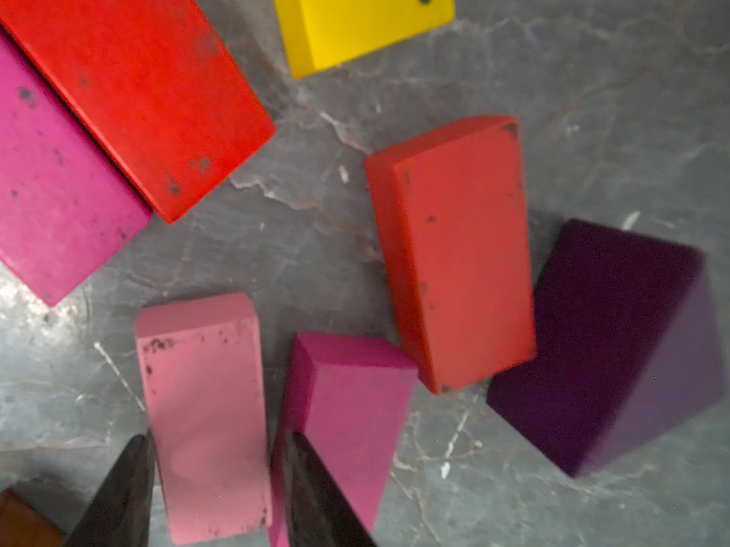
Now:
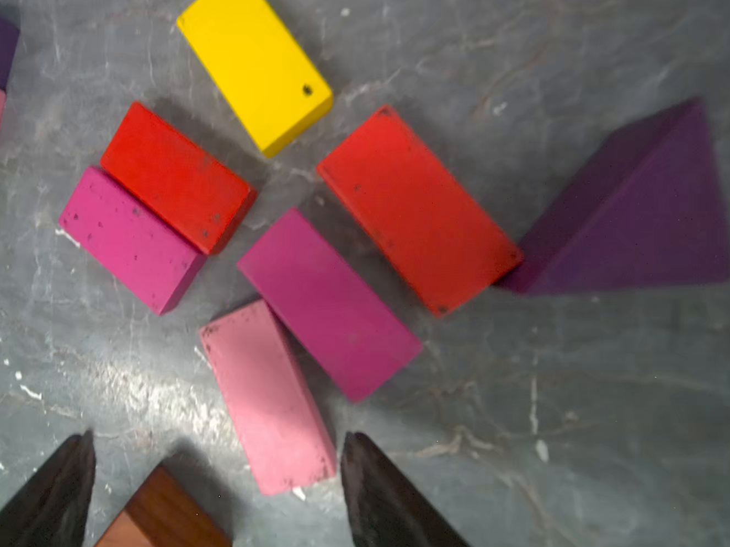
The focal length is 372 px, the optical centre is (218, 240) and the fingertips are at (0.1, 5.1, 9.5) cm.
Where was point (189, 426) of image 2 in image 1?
[66, 446]
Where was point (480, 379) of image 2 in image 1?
[425, 411]
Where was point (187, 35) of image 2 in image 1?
out of view
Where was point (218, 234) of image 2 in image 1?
[195, 192]
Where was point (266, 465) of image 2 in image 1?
[190, 514]
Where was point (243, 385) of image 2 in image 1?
[190, 424]
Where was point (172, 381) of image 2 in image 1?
[46, 387]
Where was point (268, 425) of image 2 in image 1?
[209, 472]
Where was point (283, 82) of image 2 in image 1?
out of view
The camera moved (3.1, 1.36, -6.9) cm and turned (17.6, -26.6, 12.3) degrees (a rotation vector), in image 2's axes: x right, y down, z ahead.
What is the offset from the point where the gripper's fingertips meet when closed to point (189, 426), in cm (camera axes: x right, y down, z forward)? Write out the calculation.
In image 1: (66, 446)
Lens distortion: small
With the camera's turn undone = (66, 446) rotated by (-17.6, 26.6, -12.3) degrees = (302, 630)
Parallax in y = 630 - 426 = 204 px
Pixels from centre = 630 - 240 = 390 px
Depth = (focal length * move down - pixels from centre * move ahead) / parallax = (372 * 1.36 - 390 * (-6.9)) / 204 = (505.92 - (-2691)) / 204 = 3196.92 / 204 = 15.7 cm
Right of the camera: about -1.2 cm
Down from the camera: about 7.3 cm
From the fingertips = (right, down, depth) - fingertips = (-1.2, 7.3, 15.7) - (0.1, 5.1, 9.5) = (-1.3, 2.2, 6.2) cm
Between the fingers? no
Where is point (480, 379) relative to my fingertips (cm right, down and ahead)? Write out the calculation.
In image 1: (425, 411)
Lens distortion: small
With the camera's turn undone = (425, 411) rotated by (-17.6, 26.6, -12.3) degrees = (1024, 651)
Parallax in x = 1024 - 480 = 544 px
Pixels from centre = 1024 - 218 = 806 px
Depth = (focal length * move right - pixels from centre * move ahead) / parallax = (372 * 3.1 - 806 * (-6.9)) / 544 = (1153.2 - (-5561.4)) / 544 = 6714.6 / 544 = 12.3 cm
Right of the camera: about 8.7 cm
Down from the camera: about 4.3 cm
From the fingertips = (right, down, depth) - fingertips = (8.7, 4.3, 12.3) - (0.1, 5.1, 9.5) = (8.6, -0.8, 2.8) cm
Between the fingers? no
